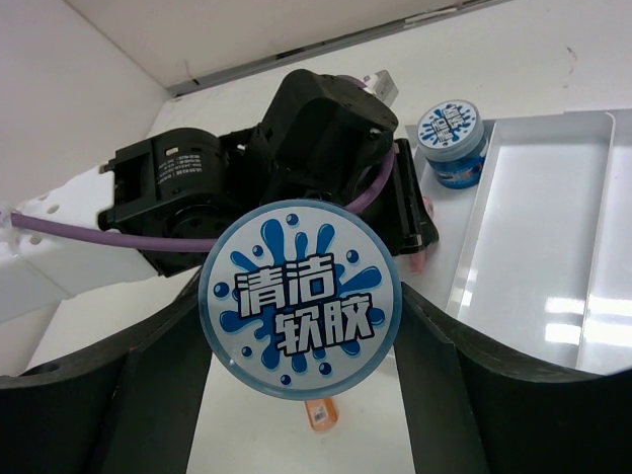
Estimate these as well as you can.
- Along the viewing direction, how far away is the spot at 266,12?
A. 72.3 centimeters
B. 124.2 centimeters
- A
- The spot at 51,111 is how far from the camera?
A. 43.2 centimeters
B. 77.6 centimeters
- B
- What's the range from the camera to the spot at 224,18?
A. 37.4 centimeters
B. 53.3 centimeters
C. 107.8 centimeters
D. 75.8 centimeters
- D
- Which is the more distant of the spot at 602,94 and the spot at 52,209?
A. the spot at 52,209
B. the spot at 602,94
- B
